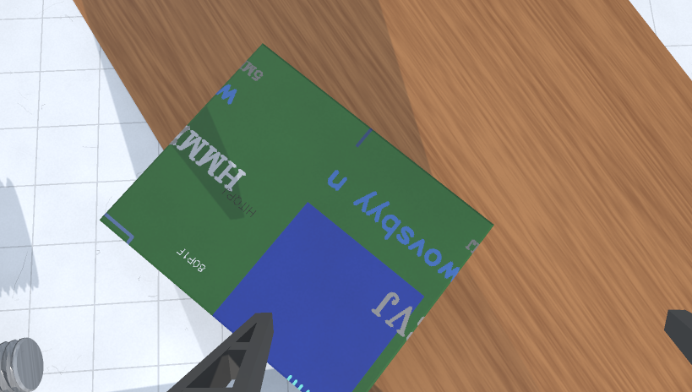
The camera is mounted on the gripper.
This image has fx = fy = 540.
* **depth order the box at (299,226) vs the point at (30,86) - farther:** The point at (30,86)
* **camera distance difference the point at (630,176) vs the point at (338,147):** 0.064 m
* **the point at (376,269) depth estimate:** 0.174 m
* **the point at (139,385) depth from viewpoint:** 0.220 m
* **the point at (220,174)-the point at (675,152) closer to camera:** The point at (220,174)
